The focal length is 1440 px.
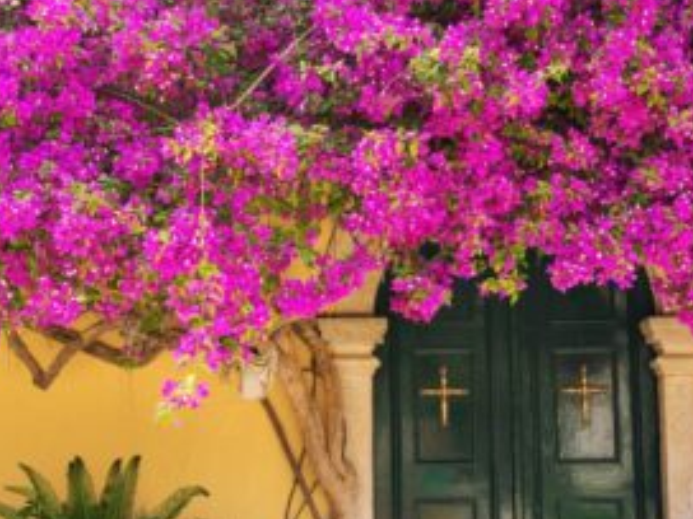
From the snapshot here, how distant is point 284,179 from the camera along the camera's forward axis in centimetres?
471

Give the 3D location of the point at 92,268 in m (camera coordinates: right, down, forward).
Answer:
(-0.81, 0.03, 4.63)

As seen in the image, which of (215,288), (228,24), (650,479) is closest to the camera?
(215,288)

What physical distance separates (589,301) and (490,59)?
105 inches

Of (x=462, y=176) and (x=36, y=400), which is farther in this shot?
(x=36, y=400)

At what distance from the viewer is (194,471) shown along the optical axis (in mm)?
7183

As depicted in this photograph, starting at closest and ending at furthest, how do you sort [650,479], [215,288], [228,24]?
[215,288] → [228,24] → [650,479]

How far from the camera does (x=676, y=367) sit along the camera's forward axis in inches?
269

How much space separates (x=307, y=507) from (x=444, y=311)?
3.89 feet

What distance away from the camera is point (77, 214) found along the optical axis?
4467 millimetres

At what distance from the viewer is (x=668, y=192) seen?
4934mm

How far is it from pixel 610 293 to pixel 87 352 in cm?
257

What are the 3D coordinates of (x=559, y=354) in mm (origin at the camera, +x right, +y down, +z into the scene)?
(1059, 475, 7150)

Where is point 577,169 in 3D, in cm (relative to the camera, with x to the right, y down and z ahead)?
(81, -32, 503)

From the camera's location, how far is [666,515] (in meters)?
6.84

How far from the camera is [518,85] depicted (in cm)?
468

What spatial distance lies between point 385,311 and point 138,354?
4.48 ft

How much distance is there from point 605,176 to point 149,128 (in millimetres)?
1613

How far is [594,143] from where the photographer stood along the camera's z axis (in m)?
5.17

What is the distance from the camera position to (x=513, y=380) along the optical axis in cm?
713

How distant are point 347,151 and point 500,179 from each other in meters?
0.54

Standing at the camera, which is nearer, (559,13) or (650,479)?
(559,13)
